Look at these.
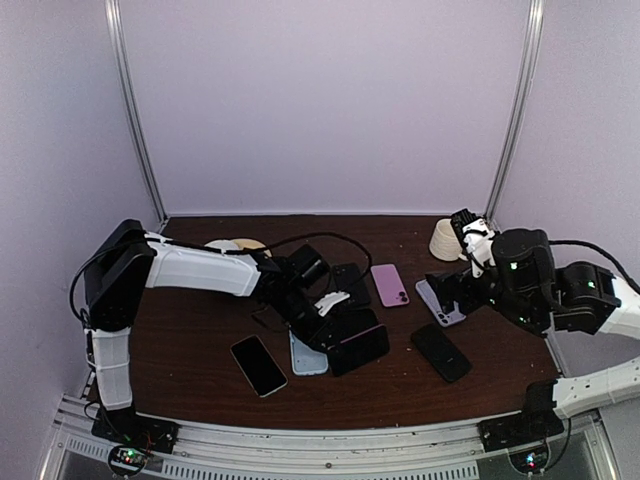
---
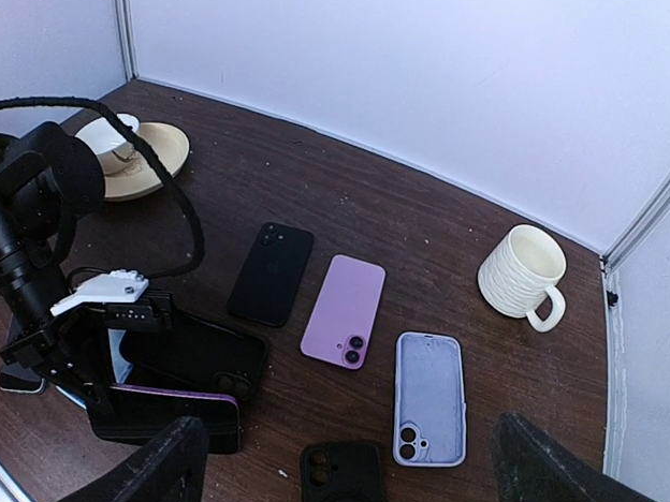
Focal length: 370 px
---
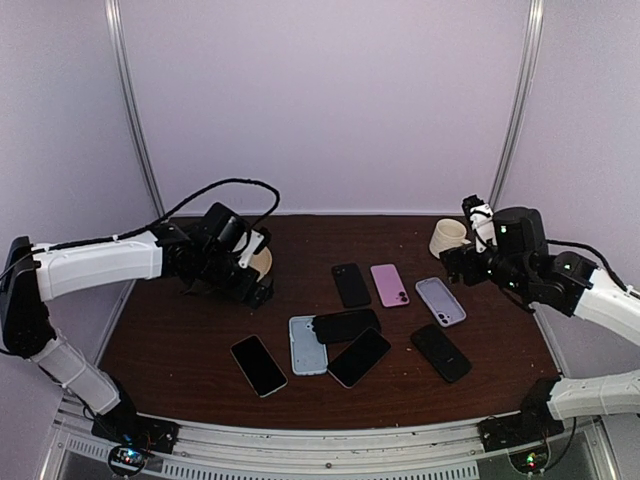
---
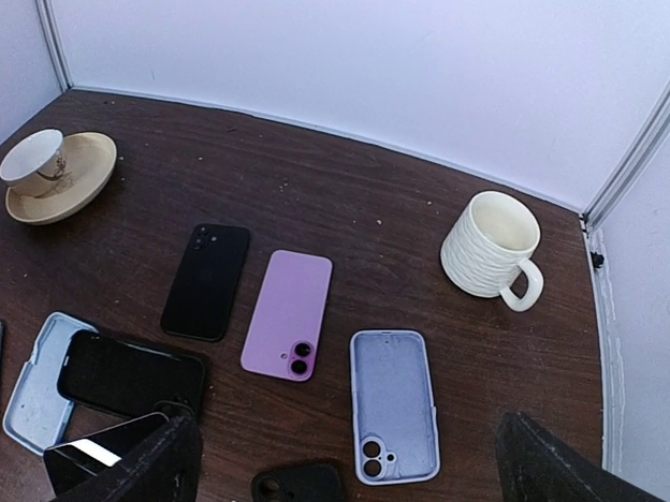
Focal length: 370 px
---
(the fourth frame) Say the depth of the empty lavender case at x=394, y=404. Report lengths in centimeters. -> 31.7 centimetres
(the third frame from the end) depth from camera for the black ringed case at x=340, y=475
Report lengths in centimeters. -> 29.1 centimetres
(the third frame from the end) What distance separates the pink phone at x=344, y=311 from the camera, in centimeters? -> 41.3 centimetres
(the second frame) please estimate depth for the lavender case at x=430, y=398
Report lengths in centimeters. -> 35.8 centimetres
